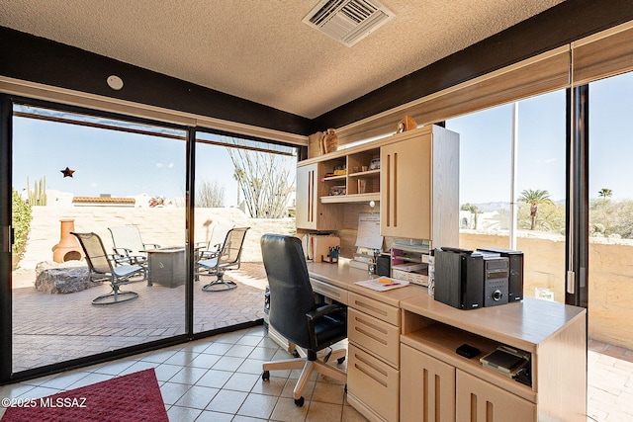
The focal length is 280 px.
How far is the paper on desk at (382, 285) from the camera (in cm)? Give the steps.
Edge pixels: (355, 284), (409, 284)
Real size ≈ 38.5 cm
Apparent size = 409 - 355 = 54 px
Depth = focal length * real size / apparent size = 280 * 38.5 / 54 = 199.6 cm
